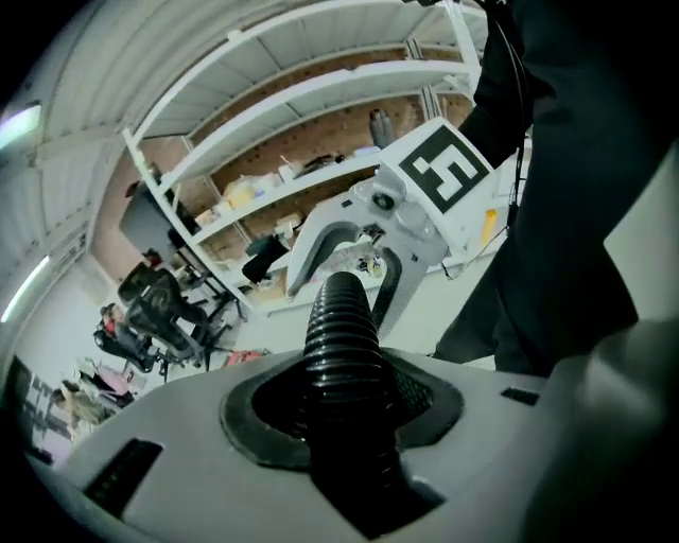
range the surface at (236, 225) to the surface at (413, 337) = 74.0 in
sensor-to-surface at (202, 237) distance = 34.5 in
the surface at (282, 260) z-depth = 41.9 in
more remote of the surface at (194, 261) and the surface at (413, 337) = the surface at (194, 261)
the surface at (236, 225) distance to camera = 56.9 in
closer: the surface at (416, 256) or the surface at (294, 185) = the surface at (416, 256)
